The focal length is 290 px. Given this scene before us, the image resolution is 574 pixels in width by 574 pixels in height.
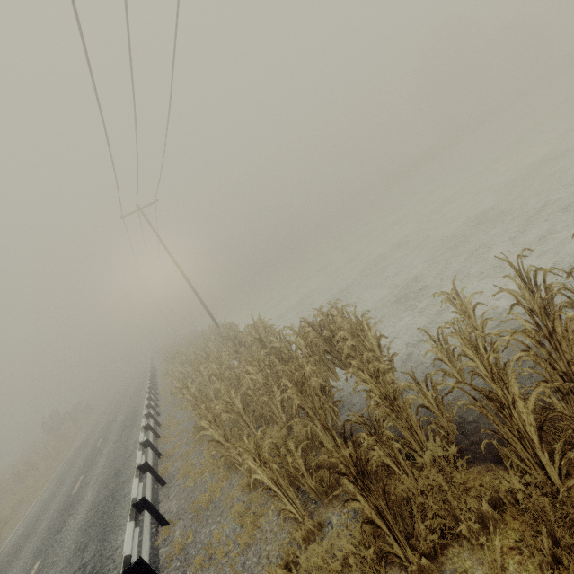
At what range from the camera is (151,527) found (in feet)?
22.4

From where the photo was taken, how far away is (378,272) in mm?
14499

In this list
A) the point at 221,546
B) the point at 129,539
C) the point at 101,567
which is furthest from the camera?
the point at 101,567

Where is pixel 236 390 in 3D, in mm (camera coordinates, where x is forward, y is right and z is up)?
(10055, -1756, -3613)

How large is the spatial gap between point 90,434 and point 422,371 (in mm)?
27809

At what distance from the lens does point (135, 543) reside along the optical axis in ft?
18.2

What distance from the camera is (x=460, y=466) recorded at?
12.4 feet

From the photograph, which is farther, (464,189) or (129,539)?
(464,189)

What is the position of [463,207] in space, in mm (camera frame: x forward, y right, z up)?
(15407, 9503, 4287)

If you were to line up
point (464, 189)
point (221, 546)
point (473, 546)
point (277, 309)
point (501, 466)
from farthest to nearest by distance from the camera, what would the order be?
point (277, 309)
point (464, 189)
point (221, 546)
point (501, 466)
point (473, 546)

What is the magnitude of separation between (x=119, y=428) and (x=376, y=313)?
1781 cm

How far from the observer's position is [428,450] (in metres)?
3.78

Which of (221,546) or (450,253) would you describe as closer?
(221,546)

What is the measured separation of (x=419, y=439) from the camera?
13.5ft

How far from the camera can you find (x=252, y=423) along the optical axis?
25.2ft

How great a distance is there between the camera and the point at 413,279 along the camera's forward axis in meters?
11.0

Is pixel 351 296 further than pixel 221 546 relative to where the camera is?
Yes

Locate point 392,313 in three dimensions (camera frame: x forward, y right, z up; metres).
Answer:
(9.63, 3.52, -0.91)

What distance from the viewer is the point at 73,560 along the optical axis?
753cm
